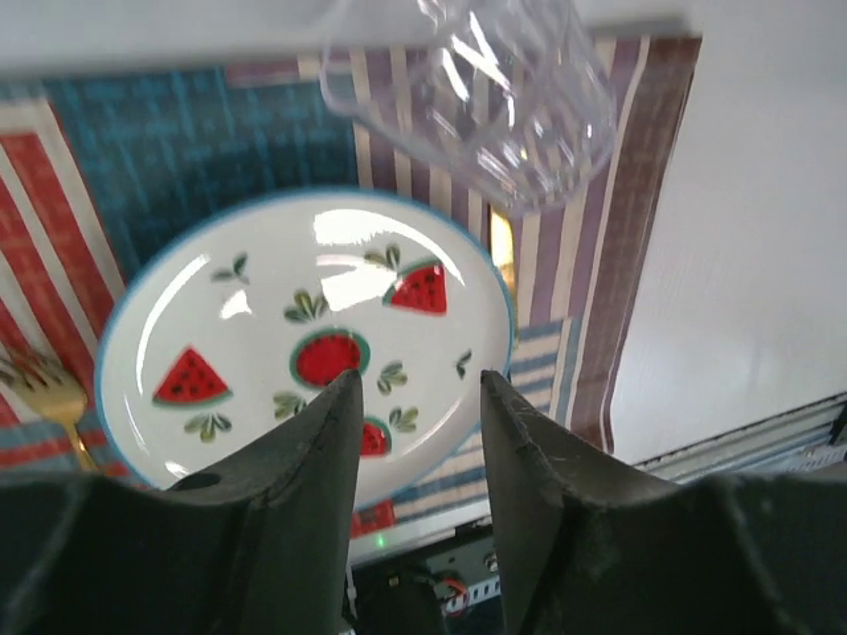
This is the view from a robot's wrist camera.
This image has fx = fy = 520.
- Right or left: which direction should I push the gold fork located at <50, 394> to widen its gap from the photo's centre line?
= left
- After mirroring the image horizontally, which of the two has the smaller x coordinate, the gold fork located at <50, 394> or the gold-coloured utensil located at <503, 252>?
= the gold-coloured utensil
